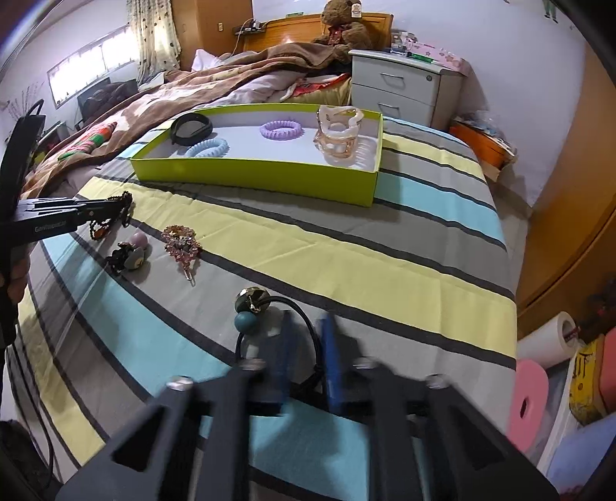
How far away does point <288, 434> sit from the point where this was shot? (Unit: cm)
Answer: 9.2 centimeters
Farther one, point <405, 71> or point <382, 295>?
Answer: Point <405, 71>
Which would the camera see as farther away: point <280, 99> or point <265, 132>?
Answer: Point <280, 99>
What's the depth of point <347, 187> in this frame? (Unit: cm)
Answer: 17.2 centimeters
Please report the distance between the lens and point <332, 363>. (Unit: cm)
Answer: 8.1 centimeters
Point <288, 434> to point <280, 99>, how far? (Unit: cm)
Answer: 94.0 centimeters
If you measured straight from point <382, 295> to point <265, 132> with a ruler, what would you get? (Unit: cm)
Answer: 23.4 centimeters
